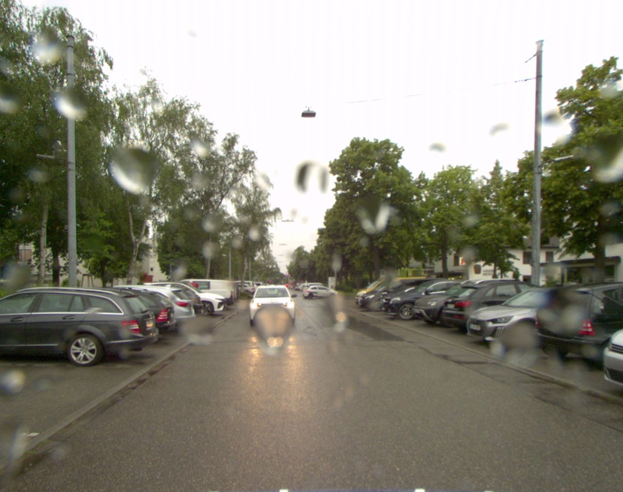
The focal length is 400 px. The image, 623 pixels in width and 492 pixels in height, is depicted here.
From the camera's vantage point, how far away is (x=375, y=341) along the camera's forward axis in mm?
11585

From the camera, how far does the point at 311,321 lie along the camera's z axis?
1723 centimetres

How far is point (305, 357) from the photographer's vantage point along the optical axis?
877 centimetres

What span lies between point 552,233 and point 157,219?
26.6m

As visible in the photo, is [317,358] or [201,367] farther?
[317,358]

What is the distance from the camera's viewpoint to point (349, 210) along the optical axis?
35504 mm

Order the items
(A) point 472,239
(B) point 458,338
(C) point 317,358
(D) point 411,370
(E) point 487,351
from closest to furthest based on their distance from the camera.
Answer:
(D) point 411,370, (C) point 317,358, (E) point 487,351, (B) point 458,338, (A) point 472,239

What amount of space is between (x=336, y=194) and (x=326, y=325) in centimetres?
2176

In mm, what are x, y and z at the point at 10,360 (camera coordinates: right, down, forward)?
(-5510, 2079, 6784)

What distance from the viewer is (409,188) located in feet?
101

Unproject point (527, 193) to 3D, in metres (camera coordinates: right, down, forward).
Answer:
(10.72, -2.50, 21.37)

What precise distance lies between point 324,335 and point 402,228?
21.2 meters

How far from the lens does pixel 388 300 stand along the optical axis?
17.9m

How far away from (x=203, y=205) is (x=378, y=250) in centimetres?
1552

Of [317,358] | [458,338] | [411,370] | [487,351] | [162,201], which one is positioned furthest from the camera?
[162,201]

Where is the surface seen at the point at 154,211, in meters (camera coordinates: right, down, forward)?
(-11.42, -2.45, 28.76)

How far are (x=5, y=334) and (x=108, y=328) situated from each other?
182 centimetres

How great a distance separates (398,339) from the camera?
12.1 m

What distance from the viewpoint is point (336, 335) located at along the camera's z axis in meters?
12.7

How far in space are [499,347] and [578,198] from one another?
405 inches

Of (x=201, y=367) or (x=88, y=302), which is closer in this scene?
(x=88, y=302)

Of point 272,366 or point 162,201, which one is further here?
point 162,201

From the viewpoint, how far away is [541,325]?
831 centimetres
